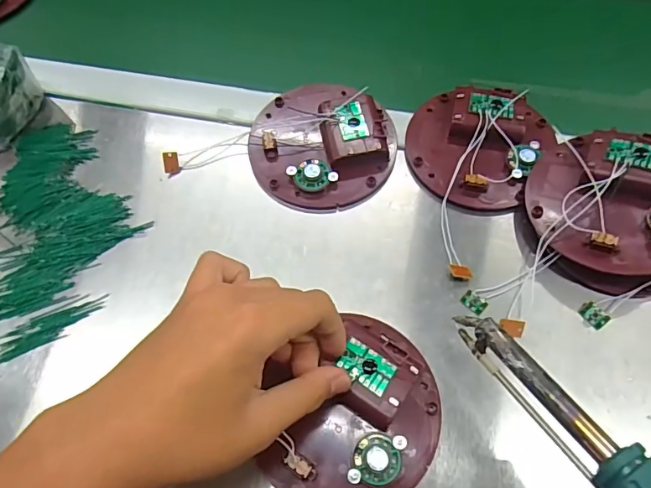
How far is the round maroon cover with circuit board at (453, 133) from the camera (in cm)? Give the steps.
Opposite edges: (404, 143), (556, 143)
Actual size: about 12.3 cm
Size in pixels = 556 - 404 = 152 px
Focal length: about 480 px
Distance = focal length * actual size / size in pixels = 480 * 12.3 / 152 = 38.8 cm
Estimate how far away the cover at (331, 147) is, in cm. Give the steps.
Opposite edges: (247, 147), (397, 147)
Actual size: about 12.4 cm
Size in pixels = 397 - 247 = 150 px
Distance = focal length * actual size / size in pixels = 480 * 12.4 / 150 = 39.7 cm
